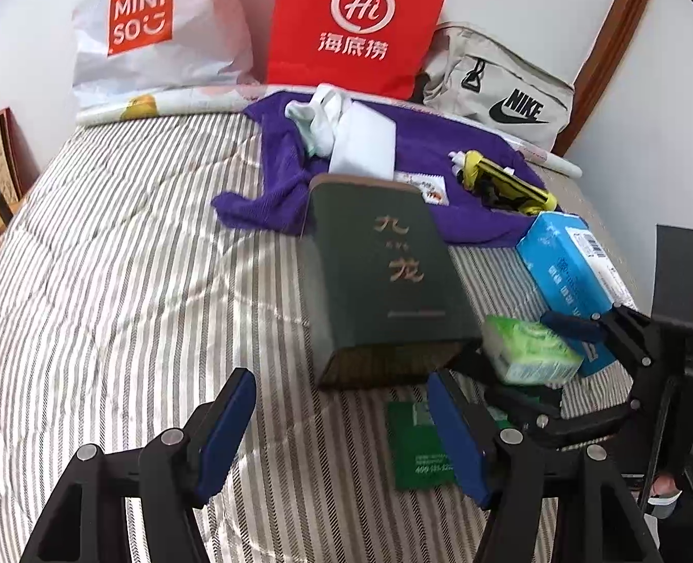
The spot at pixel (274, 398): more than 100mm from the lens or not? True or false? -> True.
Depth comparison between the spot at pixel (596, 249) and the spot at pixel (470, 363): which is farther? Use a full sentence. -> In this photo, of the spot at pixel (596, 249) and the spot at pixel (470, 363), the more distant one is the spot at pixel (596, 249).
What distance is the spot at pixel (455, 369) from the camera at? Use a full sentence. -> In camera coordinates, the spot at pixel (455, 369) has a depth of 200mm.
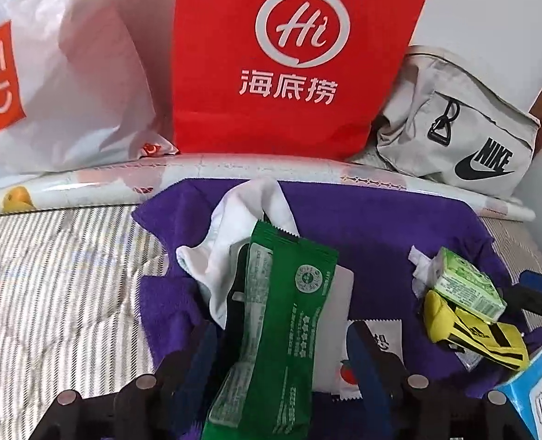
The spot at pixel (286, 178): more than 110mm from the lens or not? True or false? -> True.
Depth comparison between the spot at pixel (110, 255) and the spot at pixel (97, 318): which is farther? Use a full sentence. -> In this photo, of the spot at pixel (110, 255) and the spot at pixel (97, 318), the more distant one is the spot at pixel (110, 255).
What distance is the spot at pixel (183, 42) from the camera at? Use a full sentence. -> In camera coordinates, the spot at pixel (183, 42) has a depth of 211mm.
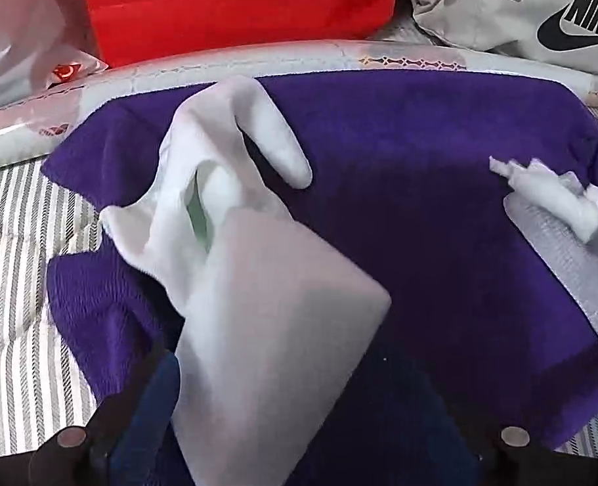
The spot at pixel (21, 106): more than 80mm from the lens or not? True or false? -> True.
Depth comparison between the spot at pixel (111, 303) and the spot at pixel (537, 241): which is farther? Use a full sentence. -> In this photo, of the spot at pixel (111, 303) and the spot at pixel (537, 241), the more distant one is the spot at pixel (537, 241).
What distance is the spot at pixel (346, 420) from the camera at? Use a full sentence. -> In camera coordinates, the spot at pixel (346, 420) has a depth of 150mm.
